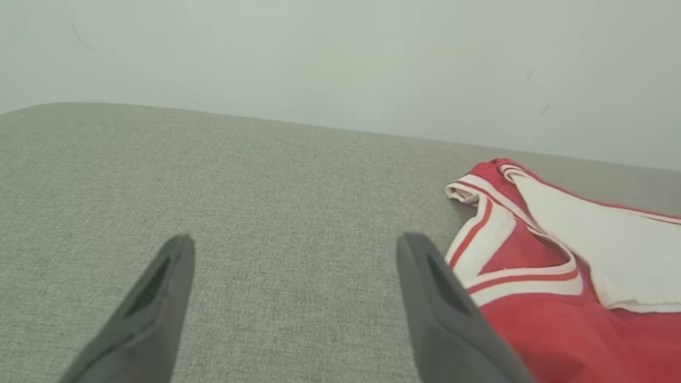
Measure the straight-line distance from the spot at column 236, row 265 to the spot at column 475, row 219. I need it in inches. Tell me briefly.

Looks like 5.3 in.

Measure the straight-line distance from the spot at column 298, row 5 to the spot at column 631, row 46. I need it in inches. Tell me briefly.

Looks like 15.2 in.

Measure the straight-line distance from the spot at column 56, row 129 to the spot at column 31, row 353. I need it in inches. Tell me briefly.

Looks like 10.2 in.

